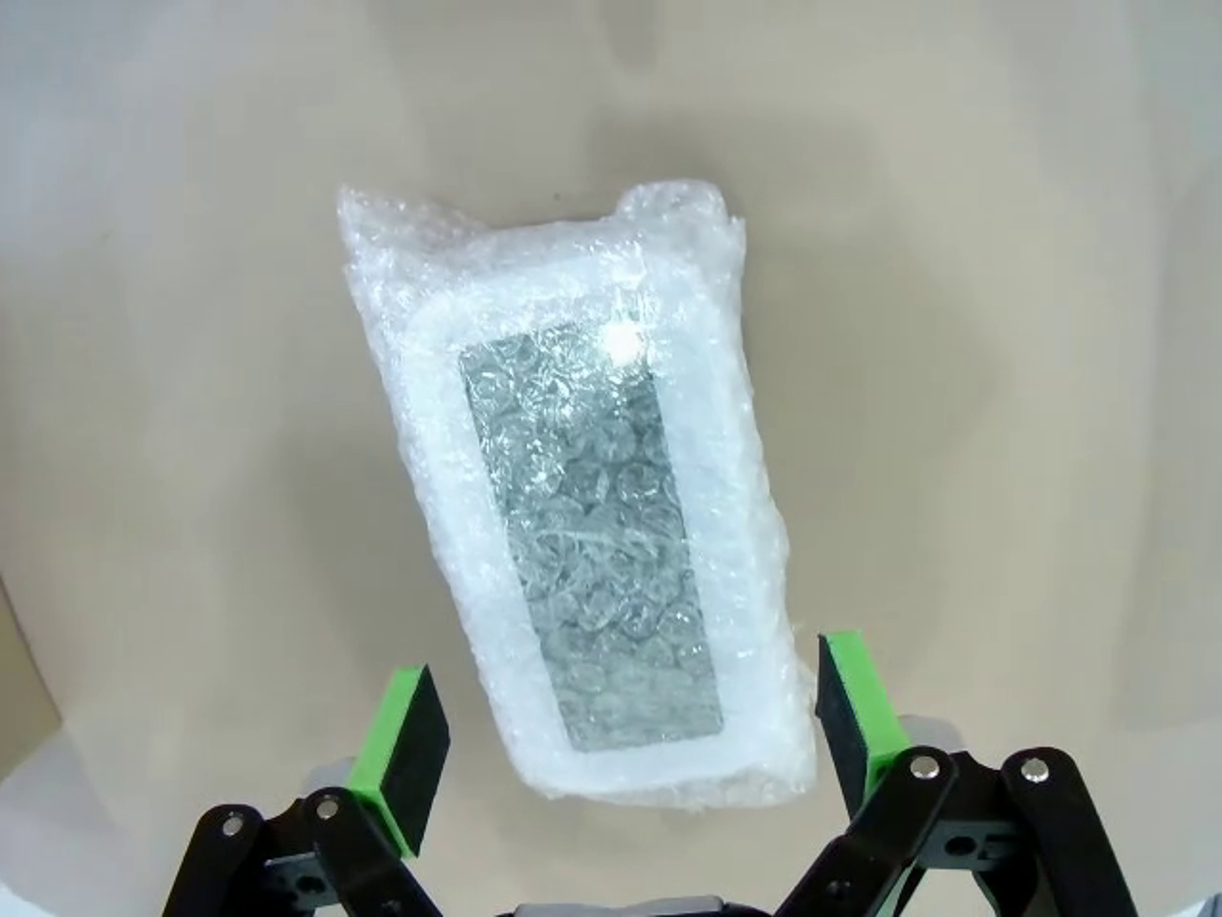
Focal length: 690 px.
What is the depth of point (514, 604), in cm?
16.0
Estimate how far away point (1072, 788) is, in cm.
7.9
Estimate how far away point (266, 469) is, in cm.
21.3
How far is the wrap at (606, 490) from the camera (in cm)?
15.5
